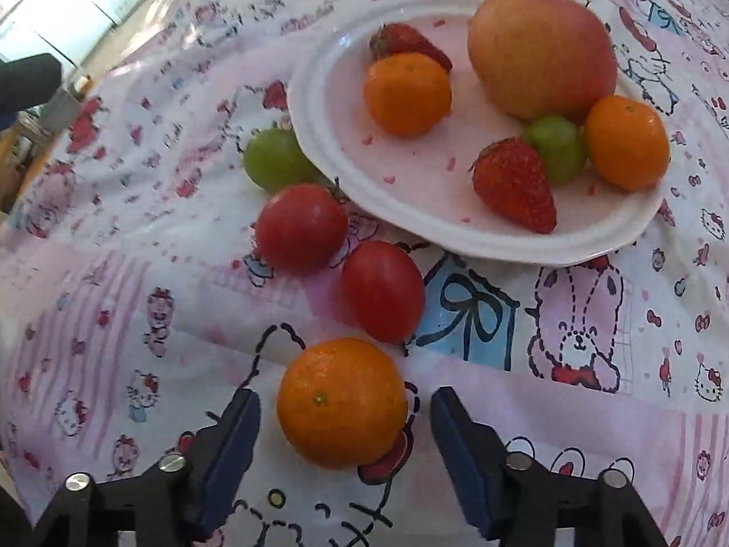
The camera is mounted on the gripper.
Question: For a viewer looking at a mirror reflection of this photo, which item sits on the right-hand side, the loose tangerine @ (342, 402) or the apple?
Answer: the loose tangerine

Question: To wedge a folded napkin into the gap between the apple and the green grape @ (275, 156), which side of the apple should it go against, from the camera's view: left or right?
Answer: left

